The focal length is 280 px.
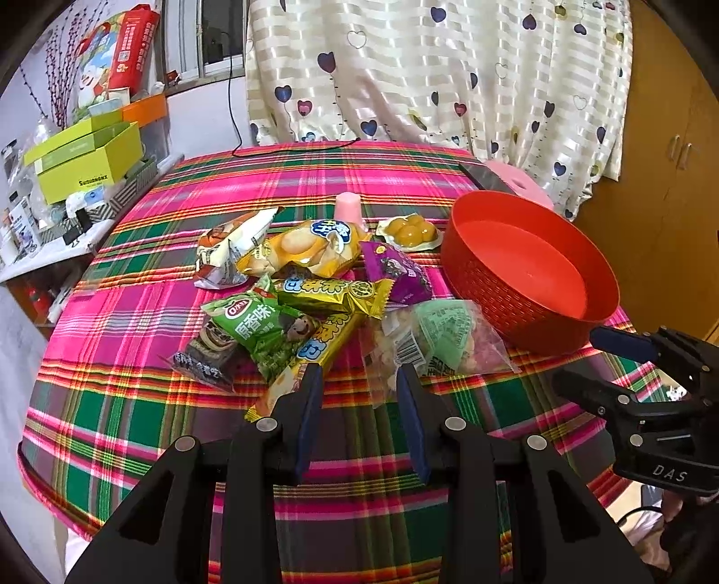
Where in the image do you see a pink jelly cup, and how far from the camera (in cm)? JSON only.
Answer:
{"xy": [349, 209], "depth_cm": 29.3}

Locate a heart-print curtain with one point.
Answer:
(427,68)

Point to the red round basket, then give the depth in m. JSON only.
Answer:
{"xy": [530, 324], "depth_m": 0.190}

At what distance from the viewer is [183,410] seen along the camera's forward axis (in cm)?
16.3

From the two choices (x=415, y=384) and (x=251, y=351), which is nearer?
(x=415, y=384)

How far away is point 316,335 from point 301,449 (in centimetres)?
12.3

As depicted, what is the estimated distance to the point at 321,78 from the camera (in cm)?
54.9

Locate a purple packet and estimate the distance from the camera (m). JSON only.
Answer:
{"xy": [396, 270], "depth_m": 0.209}

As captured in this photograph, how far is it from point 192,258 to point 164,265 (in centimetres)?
3.9

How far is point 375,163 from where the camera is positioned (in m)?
0.489

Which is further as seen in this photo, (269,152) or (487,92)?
(487,92)

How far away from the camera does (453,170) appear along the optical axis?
0.498m

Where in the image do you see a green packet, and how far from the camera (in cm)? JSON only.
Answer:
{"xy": [265, 328], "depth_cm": 17.7}

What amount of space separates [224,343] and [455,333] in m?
0.154

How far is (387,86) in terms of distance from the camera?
0.522m

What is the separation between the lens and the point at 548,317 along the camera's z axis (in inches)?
6.97

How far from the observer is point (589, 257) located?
0.261 meters

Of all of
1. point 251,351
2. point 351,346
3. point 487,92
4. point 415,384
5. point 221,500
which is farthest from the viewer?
point 487,92

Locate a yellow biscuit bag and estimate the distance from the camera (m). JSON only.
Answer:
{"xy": [306, 247], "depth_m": 0.208}

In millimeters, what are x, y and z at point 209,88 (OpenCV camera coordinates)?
(-423, -611, 527)

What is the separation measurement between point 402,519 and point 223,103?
92.3cm

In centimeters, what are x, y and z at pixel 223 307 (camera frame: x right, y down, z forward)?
(-9.3, 0.4, 17.5)

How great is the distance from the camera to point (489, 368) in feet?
0.535
